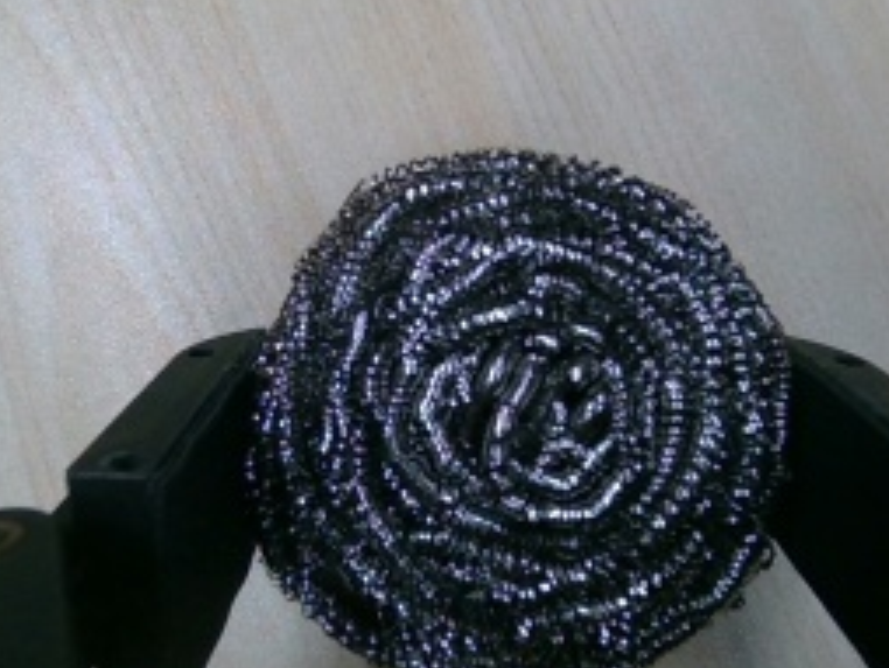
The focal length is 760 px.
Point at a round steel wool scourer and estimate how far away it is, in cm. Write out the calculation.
Position in the image: (516, 466)
Edges: (259, 402), (778, 452)
Size in the image = √((778 − 259)² + (452 − 402)²) = 521 px
Actual size ≈ 5.2 cm
Distance from the camera = focal length × actual size / size in the image = 760 × 5.2 / 521 = 7.6 cm
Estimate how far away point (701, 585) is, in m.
0.076
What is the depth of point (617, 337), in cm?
7.4
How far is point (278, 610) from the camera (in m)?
0.111
